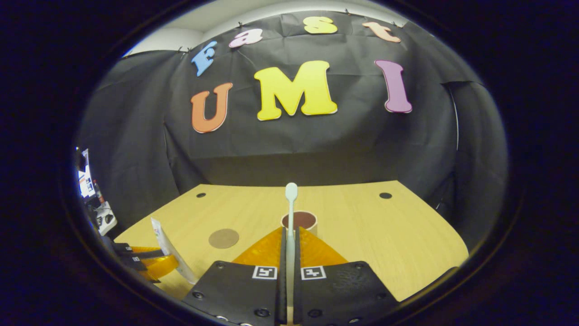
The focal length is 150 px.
- From the coaster at (224, 238), how far is the point at (192, 130) (cm)?
- 70.9 centimetres
- How far do you reckon the point at (191, 78) is from the point at (376, 140) (cm)?
- 116.1 centimetres
- does the point at (396, 198) sit further than 80 centimetres away from the lens
- No
- How far is the coaster at (224, 238) from me, looking through this camera (cm)?
- 33.3 centimetres
